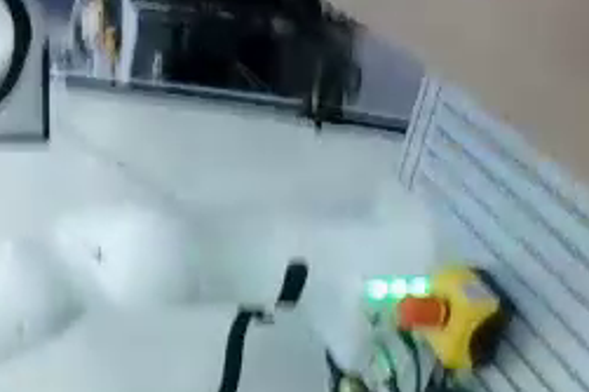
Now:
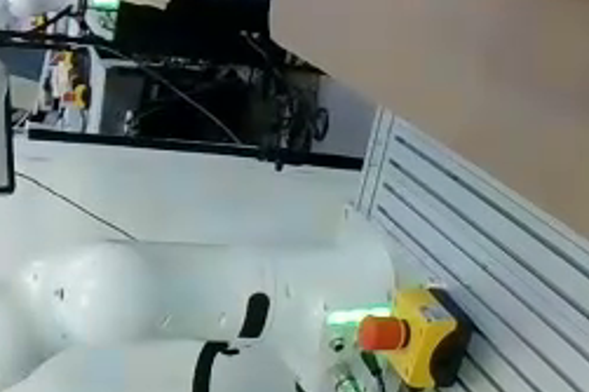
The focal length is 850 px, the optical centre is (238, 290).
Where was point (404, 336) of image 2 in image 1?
[444, 315]
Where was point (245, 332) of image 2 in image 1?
[280, 301]
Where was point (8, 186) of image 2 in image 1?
[43, 137]
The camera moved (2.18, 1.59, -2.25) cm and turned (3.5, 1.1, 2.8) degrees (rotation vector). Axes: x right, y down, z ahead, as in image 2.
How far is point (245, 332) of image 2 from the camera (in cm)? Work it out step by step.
Match in image 1: (280, 301)
Lens distortion: small
Corrected for the turn = (280, 301) rotated by (-3.5, -1.1, -2.8) degrees = (266, 351)
Shift in x = 266 - 245 = 21 px
Pixels from centre = 266 - 238 = 28 px
Depth = (focal length × move right - pixels from centre × move ahead) / shift = (850 × 2.18 - 28 × (-2.25)) / 21 = (1853 - (-63)) / 21 = 1916 / 21 = 91.2 cm
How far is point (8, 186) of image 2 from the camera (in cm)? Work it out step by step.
Match in image 1: (43, 137)
Lens distortion: too large to triangulate
Depth by eye ≈ 107.8 cm
